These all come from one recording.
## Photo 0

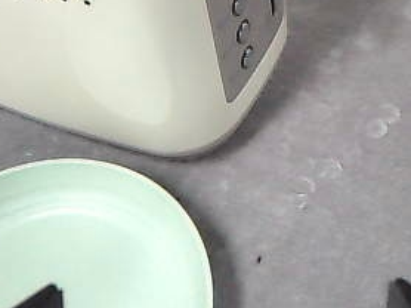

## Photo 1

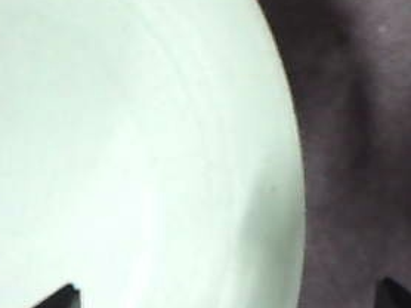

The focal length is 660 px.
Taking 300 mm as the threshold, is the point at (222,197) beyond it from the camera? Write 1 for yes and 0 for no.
0
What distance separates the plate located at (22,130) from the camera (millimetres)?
~186 mm
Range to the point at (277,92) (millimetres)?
~144 mm
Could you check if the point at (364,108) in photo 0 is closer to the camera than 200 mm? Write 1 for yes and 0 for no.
0
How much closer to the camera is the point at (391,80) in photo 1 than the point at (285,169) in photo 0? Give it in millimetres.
261 mm
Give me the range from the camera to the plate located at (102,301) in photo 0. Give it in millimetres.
~380 mm
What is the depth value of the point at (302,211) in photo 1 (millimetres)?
~135 mm
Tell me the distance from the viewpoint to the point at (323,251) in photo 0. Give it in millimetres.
~378 mm
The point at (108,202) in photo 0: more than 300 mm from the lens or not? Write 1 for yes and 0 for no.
1
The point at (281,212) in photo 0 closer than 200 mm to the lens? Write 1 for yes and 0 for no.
0
